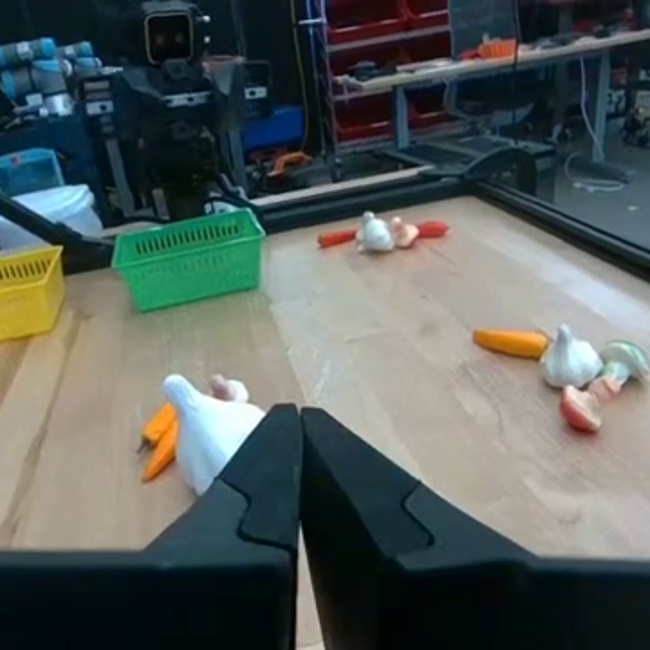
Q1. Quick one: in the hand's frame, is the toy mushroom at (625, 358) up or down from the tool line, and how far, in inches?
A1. down: 3.4 inches

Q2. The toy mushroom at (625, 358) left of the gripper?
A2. no

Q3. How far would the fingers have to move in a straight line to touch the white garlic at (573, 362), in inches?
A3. approx. 12.3 inches

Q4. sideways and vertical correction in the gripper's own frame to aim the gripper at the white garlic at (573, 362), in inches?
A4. right: 7.4 inches and down: 3.5 inches

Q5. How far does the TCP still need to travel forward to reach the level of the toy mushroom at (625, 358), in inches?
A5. approx. 9.1 inches

